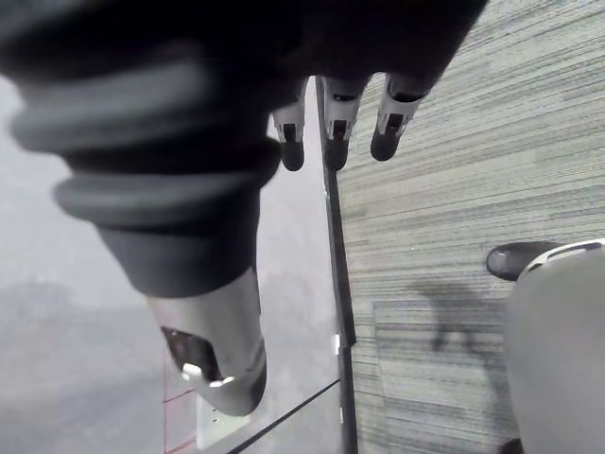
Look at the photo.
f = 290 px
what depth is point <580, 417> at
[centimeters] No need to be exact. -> 12 centimeters
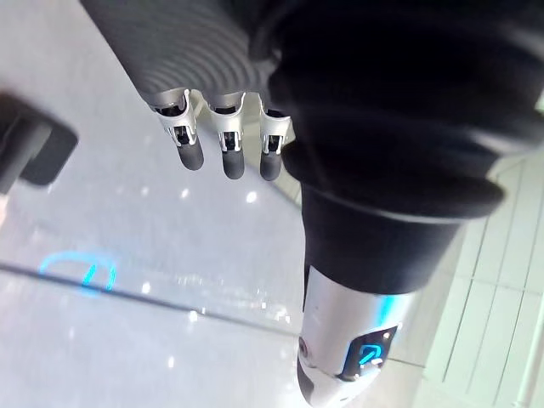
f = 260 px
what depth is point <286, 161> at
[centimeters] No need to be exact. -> 6 centimeters
